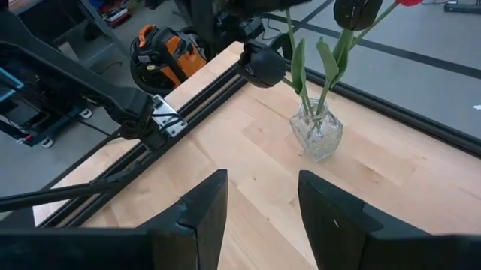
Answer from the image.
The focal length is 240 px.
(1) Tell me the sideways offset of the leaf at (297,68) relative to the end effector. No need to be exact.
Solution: right: 4cm
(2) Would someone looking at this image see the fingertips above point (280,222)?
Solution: yes
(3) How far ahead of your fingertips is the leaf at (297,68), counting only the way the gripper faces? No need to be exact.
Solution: 15cm
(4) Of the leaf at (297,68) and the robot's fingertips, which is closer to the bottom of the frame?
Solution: the robot's fingertips
